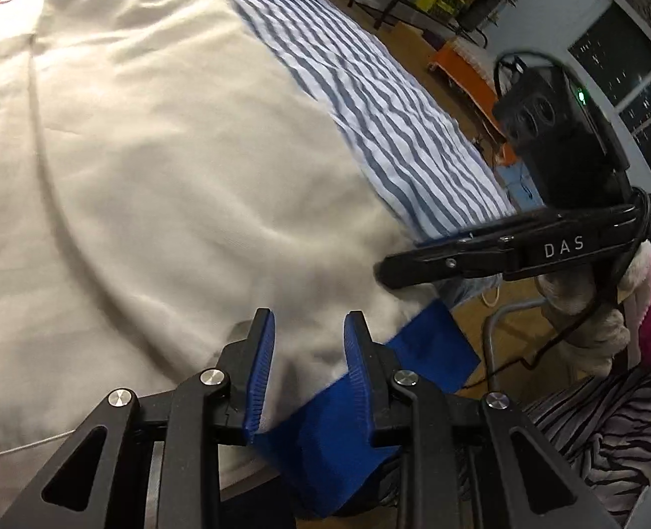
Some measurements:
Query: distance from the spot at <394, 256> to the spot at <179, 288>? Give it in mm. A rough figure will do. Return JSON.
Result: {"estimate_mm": 108}
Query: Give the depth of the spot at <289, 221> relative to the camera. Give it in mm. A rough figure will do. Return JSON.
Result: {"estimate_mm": 159}
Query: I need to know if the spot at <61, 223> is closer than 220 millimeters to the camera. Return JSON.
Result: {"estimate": true}
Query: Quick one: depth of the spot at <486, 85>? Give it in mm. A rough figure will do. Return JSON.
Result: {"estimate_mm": 1318}
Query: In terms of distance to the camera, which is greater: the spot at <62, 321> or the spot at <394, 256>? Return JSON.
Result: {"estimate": "spot at <394, 256>"}
